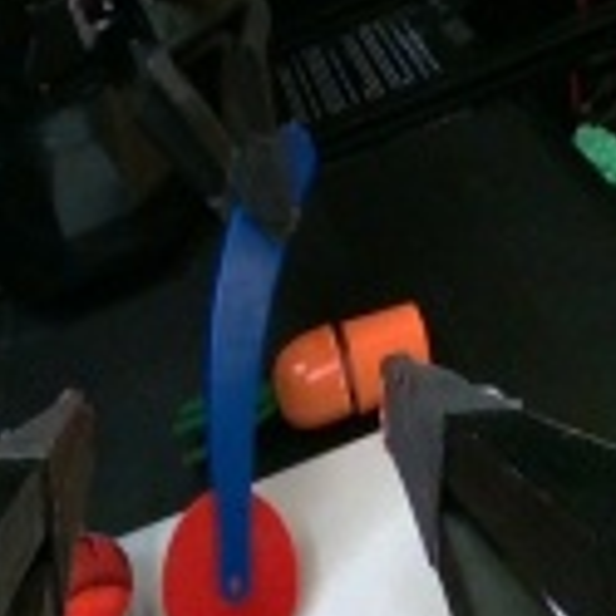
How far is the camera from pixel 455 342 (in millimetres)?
441

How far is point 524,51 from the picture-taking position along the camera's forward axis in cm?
61.0

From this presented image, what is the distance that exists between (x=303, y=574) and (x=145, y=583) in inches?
3.07

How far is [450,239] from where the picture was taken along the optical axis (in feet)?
1.639

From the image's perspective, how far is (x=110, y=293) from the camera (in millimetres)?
540

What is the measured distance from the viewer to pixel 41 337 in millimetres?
528

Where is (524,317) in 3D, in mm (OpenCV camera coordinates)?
(119, 4, 442)

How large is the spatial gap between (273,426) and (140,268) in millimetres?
176

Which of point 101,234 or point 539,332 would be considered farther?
point 101,234

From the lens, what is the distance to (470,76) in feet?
1.983

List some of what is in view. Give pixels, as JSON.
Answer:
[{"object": "wheel", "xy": [224, 579]}]

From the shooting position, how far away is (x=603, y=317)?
16.92 inches

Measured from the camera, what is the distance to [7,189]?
0.594 m

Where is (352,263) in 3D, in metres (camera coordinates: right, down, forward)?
(0.027, -0.022, 0.506)

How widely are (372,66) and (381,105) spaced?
0.075m

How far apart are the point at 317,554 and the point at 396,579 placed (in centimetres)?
3.8
